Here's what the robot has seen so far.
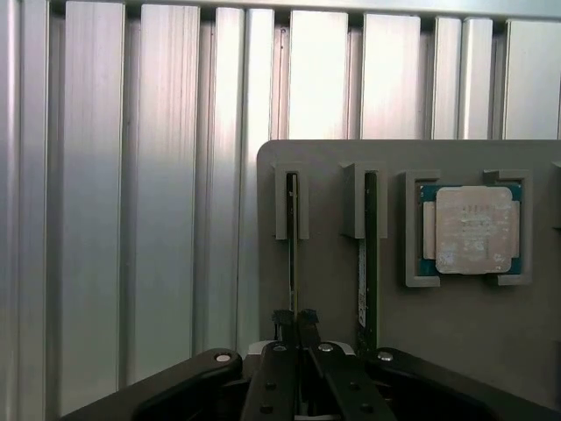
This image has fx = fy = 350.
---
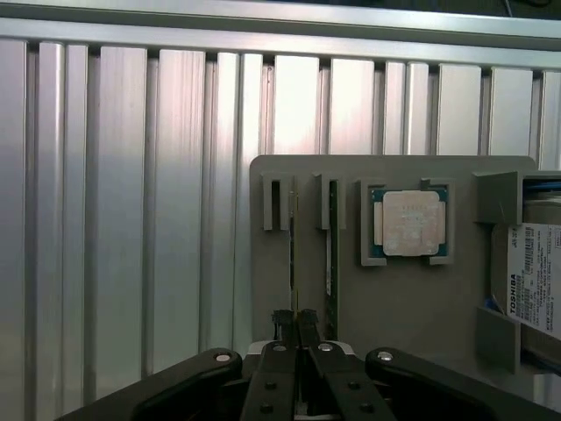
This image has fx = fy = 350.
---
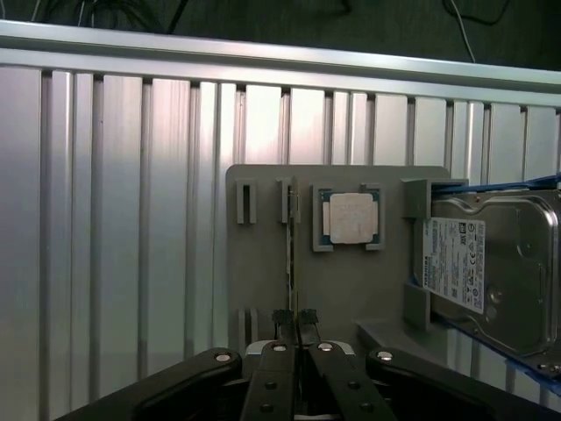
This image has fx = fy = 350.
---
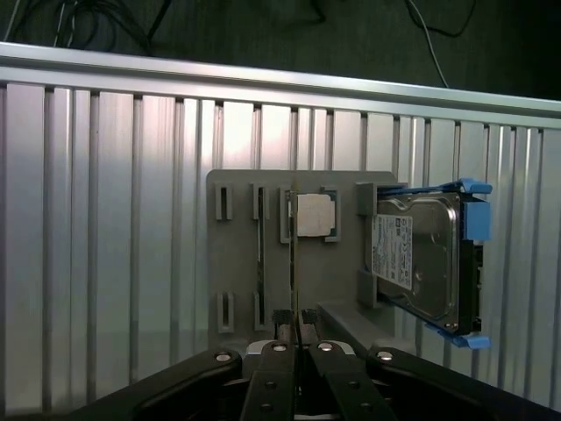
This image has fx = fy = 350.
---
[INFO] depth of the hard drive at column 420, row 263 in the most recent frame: 11 inches
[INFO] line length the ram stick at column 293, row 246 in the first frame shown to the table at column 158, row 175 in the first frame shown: 3 inches
